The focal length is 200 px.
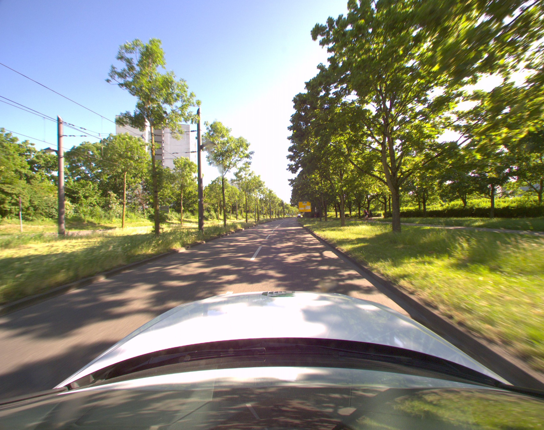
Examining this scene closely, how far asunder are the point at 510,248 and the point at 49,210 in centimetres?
3720

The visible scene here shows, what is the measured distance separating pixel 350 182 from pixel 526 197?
2675 cm

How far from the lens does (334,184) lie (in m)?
22.7

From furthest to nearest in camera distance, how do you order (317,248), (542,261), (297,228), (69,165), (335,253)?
(69,165)
(297,228)
(317,248)
(335,253)
(542,261)

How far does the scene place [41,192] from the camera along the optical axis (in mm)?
24125

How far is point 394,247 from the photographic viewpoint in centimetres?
770

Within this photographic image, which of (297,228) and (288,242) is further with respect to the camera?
(297,228)

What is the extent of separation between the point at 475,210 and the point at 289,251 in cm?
3430

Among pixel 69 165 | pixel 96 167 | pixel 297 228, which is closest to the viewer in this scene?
pixel 297 228

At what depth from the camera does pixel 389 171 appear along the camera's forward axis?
36.2 feet

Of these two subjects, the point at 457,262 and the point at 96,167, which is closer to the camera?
the point at 457,262

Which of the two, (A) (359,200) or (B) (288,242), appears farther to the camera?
(A) (359,200)

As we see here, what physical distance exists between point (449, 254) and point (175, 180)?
1203 inches

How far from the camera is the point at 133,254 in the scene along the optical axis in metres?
6.88

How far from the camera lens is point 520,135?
16.4 feet

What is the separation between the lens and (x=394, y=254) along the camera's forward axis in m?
6.28

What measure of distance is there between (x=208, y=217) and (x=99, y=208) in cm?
3292

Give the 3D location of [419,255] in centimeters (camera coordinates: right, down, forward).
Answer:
(438, 125, 618)

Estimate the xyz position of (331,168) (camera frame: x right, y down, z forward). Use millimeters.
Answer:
(5238, -4206, 19070)

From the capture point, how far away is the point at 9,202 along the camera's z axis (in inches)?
783

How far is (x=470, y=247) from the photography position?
234 inches

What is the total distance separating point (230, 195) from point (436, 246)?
4785cm

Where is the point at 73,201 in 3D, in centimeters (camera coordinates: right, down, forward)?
(-2789, -171, 2802)
